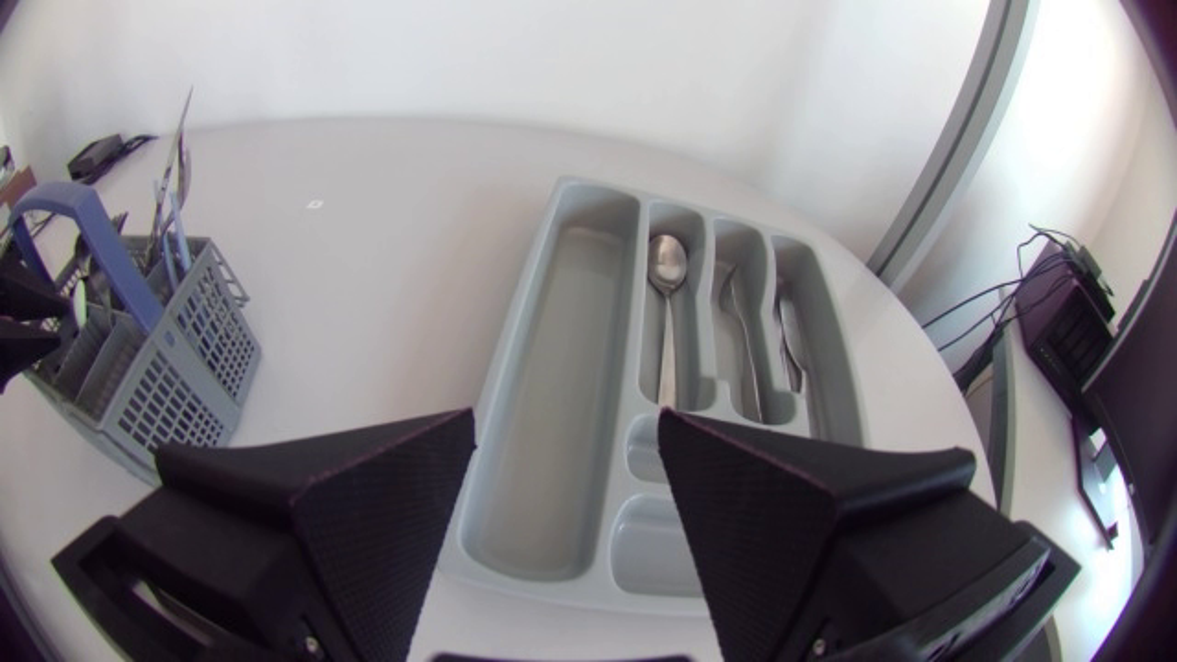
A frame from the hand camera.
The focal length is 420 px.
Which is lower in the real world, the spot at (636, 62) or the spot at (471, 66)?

The spot at (471, 66)

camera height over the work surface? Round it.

Approx. 10 inches

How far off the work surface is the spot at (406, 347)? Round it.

Approx. 0 inches

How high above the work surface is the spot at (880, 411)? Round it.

Approx. 0 inches

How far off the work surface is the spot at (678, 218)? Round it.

Approx. 2 inches

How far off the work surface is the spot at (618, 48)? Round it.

Approx. 6 inches

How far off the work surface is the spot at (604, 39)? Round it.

Approx. 6 inches

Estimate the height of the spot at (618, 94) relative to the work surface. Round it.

Approx. 3 inches

